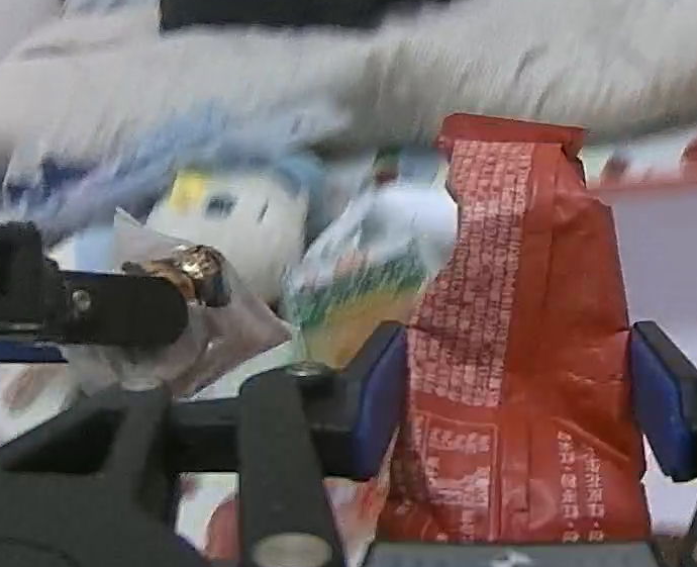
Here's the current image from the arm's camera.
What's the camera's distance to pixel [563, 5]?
Depth: 26.3 inches.
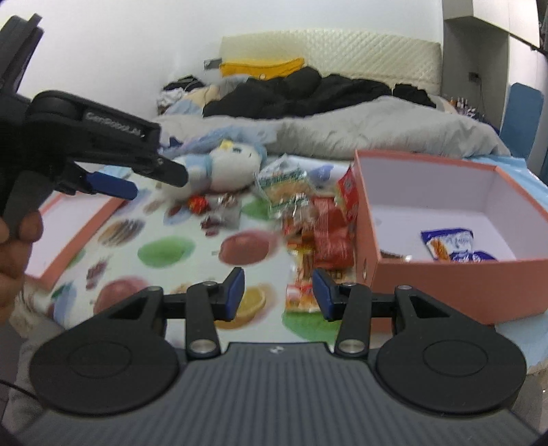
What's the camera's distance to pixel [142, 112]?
Depth: 62.5 inches.
